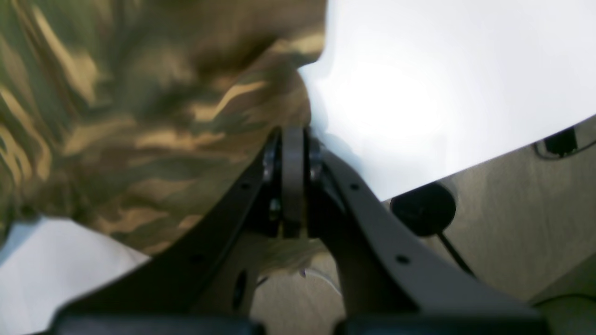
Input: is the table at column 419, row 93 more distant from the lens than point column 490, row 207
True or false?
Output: false
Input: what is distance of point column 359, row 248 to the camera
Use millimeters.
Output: 66 millimeters
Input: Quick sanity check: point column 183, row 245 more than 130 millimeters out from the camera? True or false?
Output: false
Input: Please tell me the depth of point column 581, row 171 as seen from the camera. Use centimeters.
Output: 80.4 centimeters
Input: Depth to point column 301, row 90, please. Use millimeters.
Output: 127 millimeters
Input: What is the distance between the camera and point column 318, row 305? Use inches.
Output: 42.0 inches
